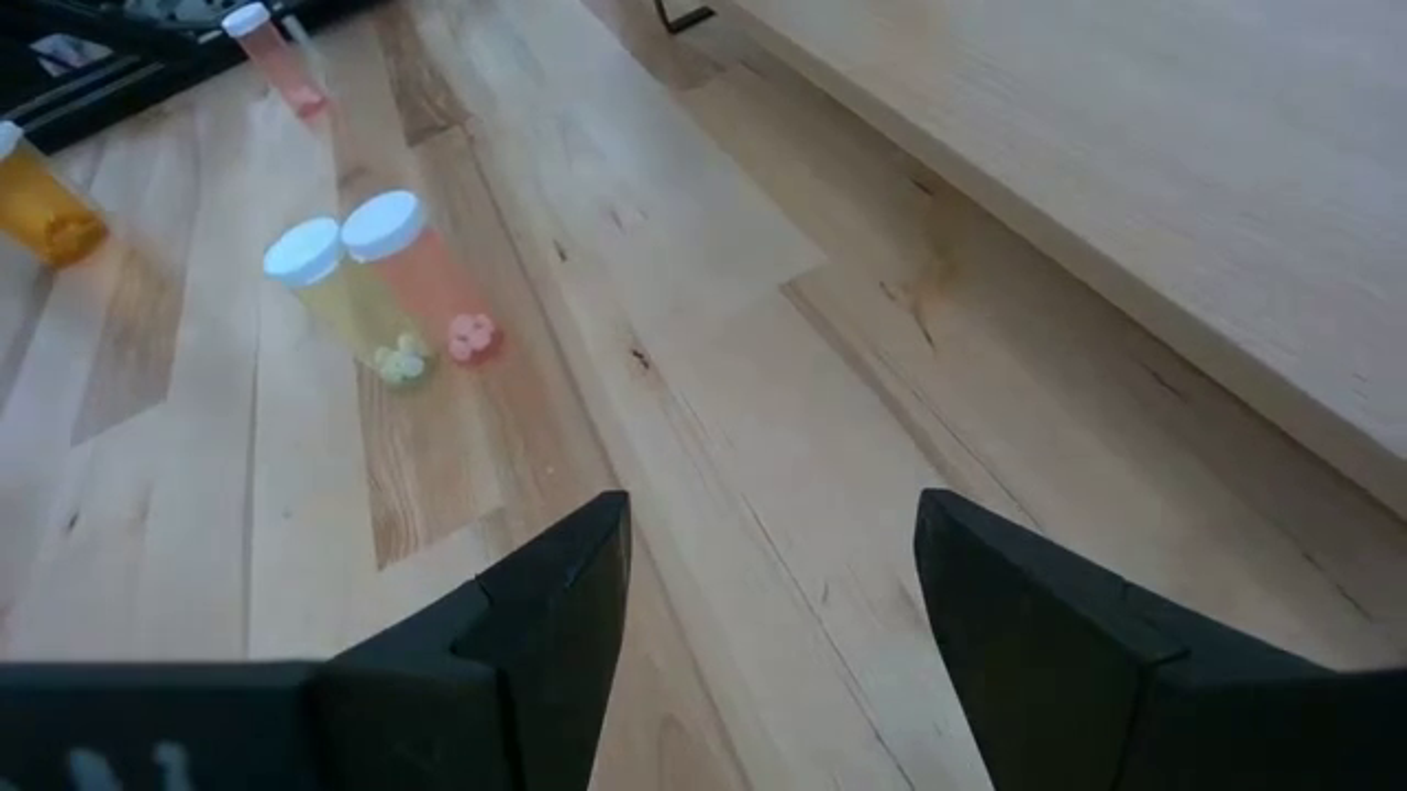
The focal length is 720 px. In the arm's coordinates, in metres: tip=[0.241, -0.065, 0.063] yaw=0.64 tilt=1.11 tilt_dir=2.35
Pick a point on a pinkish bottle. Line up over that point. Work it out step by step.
Pinkish bottle: at (434, 282)
Spot straight below the gripper: (851, 683)
Gap right in the image ≈ -0.113 m
Gap up in the image ≈ 0.124 m
Image right, in the arm's axes = (cos(yaw), sin(yaw)) = (cos(0.64), sin(0.64)) = (0.802, 0.597)
Image up, in the arm's axes = (-sin(yaw), cos(yaw)) = (-0.597, 0.802)
Move = gap right × image right + gap up × image up = -0.113 × (0.802, 0.597) + 0.124 × (-0.597, 0.802) = (-0.165, 0.032) m
Target = tip + move = (0.241, -0.065) + (-0.165, 0.032) = (0.076, -0.033) m
Distance to move = √((-0.165)² + 0.032²) = 0.168 m
Already lined up (within 0.02 m)? 0.168 ≥ 0.02, so no
